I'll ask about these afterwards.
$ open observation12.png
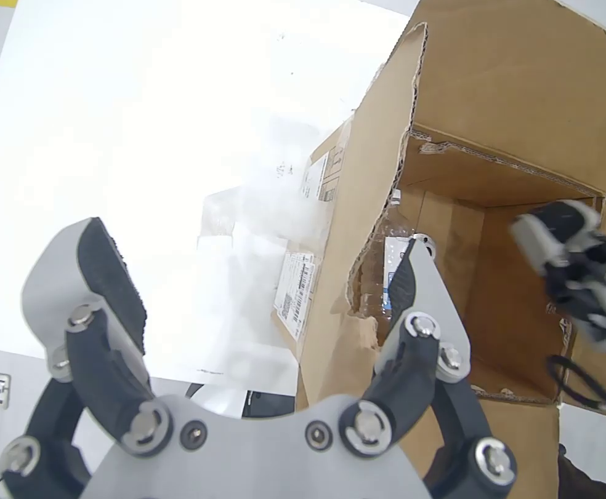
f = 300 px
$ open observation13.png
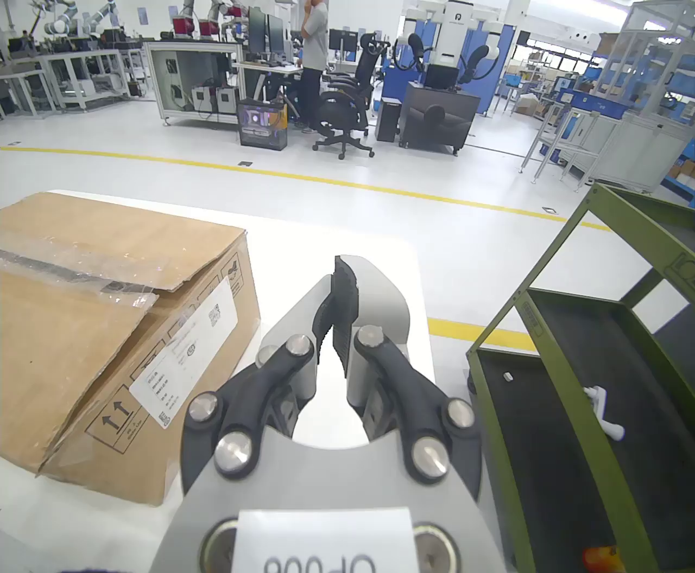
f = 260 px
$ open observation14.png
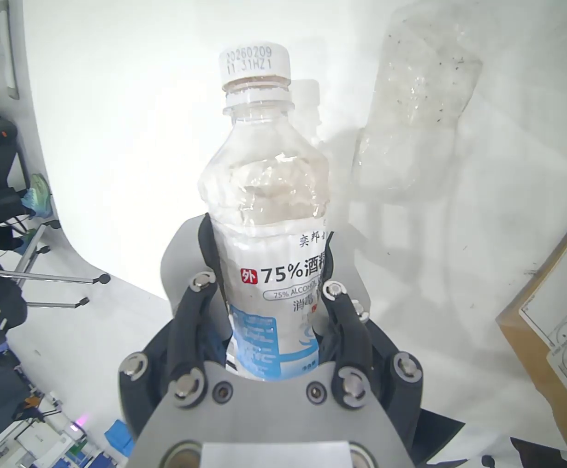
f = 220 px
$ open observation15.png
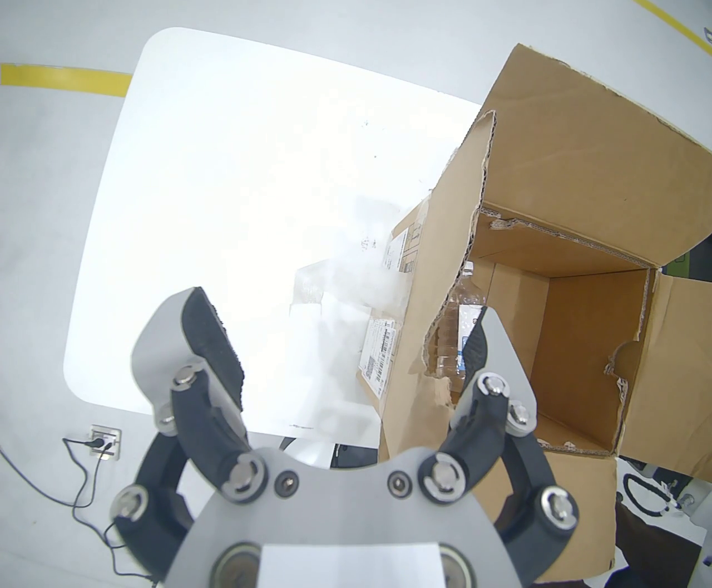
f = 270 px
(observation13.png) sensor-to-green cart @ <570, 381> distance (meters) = 0.545
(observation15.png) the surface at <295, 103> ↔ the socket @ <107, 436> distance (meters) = 1.243
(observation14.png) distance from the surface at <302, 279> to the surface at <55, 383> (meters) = 4.882
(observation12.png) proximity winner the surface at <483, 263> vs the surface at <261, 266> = surface at <261, 266>
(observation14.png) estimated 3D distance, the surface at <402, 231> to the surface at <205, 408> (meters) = 0.133
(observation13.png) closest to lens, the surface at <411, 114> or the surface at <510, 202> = surface at <510, 202>
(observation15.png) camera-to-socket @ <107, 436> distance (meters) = 0.906
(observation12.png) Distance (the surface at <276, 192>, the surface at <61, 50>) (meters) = 0.348
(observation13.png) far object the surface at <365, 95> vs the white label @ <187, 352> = surface at <365, 95>
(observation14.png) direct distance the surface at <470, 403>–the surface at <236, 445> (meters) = 0.224
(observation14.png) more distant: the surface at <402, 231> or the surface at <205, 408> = surface at <402, 231>
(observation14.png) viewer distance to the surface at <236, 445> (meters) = 0.045
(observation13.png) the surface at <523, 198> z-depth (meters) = 2.471
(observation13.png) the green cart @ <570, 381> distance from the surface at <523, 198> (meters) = 2.547
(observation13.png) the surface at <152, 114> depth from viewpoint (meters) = 3.471
